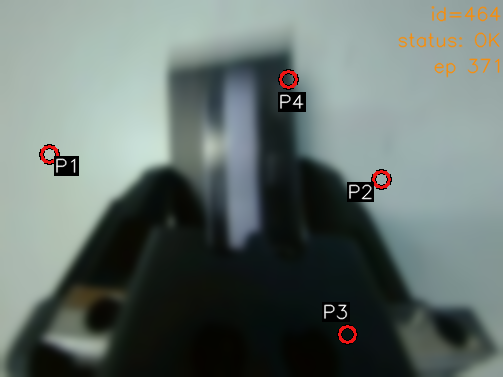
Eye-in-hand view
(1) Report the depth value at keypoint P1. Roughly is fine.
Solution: About 12cm.
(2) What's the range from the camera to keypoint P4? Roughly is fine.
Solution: About 9cm.
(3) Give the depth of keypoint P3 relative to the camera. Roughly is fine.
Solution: About 4cm.
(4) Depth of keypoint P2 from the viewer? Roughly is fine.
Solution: About 10cm.
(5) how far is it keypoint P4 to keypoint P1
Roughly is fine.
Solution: About 13cm.
